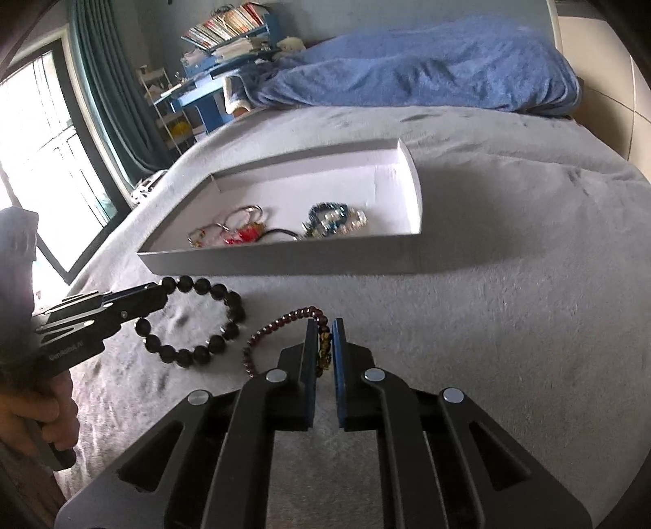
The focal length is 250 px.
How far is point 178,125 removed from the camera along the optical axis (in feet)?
5.412

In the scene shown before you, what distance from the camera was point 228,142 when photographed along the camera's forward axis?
0.617m

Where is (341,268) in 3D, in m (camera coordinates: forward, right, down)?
(0.182, 0.014, 0.001)

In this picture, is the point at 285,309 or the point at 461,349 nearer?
the point at 461,349

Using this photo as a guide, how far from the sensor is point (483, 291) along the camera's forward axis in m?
0.146

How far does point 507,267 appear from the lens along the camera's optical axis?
15.2 centimetres

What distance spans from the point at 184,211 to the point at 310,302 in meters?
0.247

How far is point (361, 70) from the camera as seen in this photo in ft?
2.202

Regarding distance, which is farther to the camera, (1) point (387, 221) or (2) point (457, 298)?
(1) point (387, 221)

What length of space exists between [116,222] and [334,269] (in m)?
2.194

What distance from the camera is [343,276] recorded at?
0.187m

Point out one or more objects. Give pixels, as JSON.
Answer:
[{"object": "thin bracelet", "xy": [285, 322]}]

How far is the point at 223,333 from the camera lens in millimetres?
164

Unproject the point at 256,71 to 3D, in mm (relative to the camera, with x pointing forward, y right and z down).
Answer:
(827, -290, -864)

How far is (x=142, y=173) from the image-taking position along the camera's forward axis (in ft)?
4.792

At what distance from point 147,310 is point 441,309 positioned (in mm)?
203

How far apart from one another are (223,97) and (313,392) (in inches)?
86.45

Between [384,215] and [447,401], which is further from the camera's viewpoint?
[384,215]
